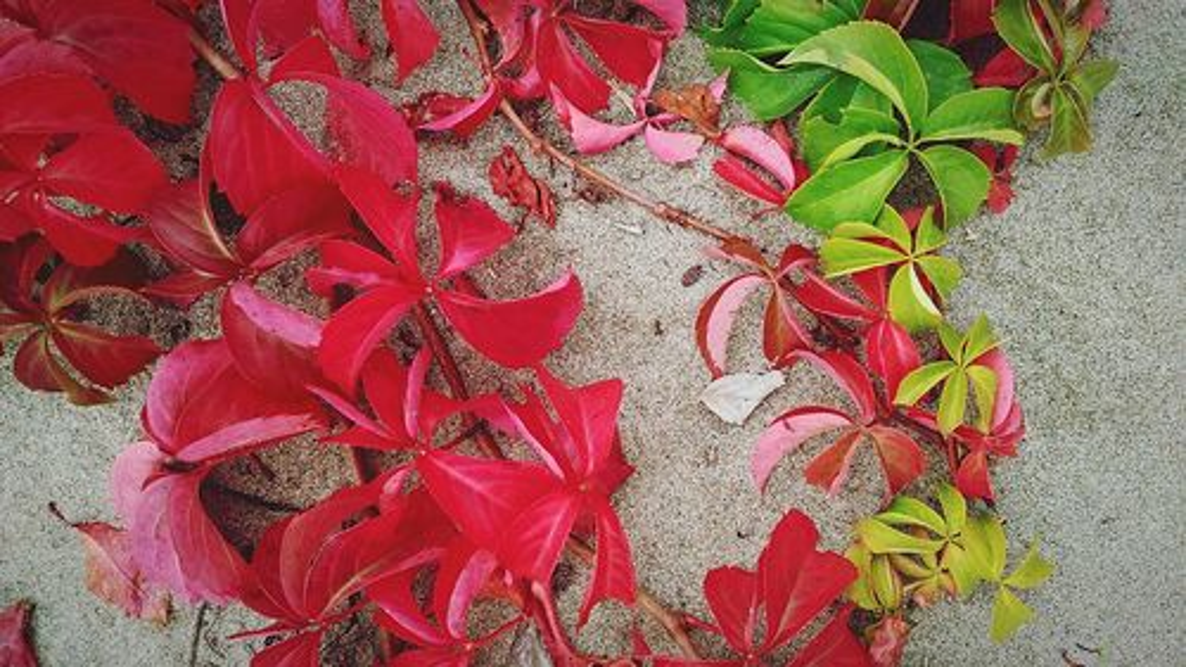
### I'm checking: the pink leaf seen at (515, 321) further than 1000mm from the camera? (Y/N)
N

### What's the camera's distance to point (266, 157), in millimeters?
681mm

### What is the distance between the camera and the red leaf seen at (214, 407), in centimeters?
70cm

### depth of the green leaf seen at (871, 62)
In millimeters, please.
678mm

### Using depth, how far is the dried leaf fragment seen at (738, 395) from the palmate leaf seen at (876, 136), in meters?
0.14m

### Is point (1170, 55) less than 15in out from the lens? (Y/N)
N

